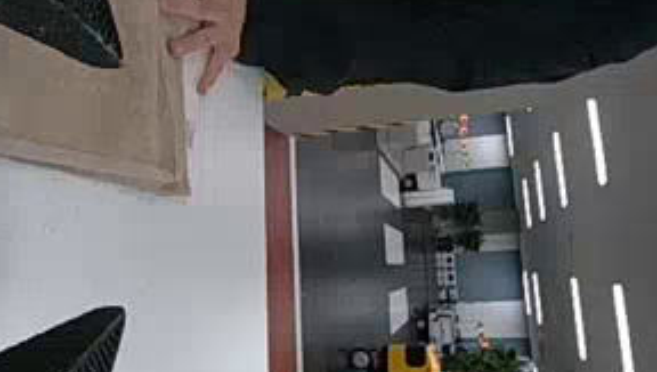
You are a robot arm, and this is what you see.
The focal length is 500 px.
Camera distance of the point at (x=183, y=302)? 389 millimeters
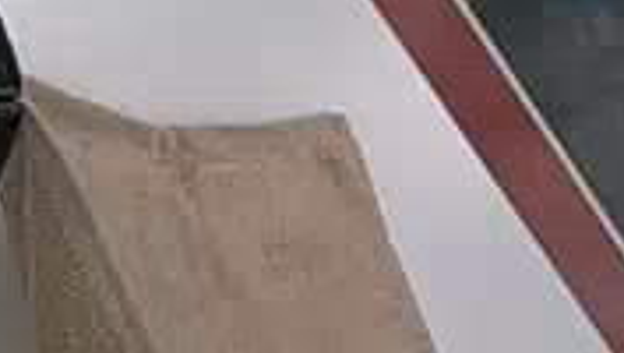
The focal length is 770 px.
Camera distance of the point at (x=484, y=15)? 3279 millimeters
